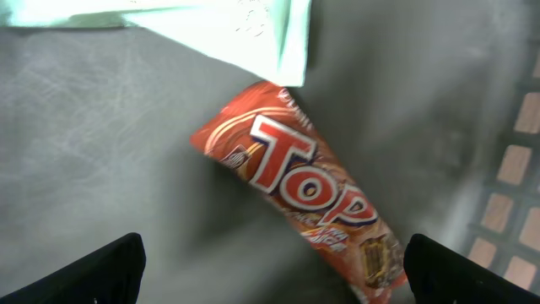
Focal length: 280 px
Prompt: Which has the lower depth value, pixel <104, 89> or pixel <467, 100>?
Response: Pixel <104, 89>

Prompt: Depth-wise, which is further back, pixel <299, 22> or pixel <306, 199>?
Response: Pixel <306, 199>

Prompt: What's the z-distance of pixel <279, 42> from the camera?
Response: Approximately 11.1 cm

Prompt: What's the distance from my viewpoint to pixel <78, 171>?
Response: Approximately 12.4 cm

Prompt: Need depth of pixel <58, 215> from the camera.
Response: Approximately 12.6 cm

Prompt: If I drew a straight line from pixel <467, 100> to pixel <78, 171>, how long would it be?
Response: Approximately 23.2 cm

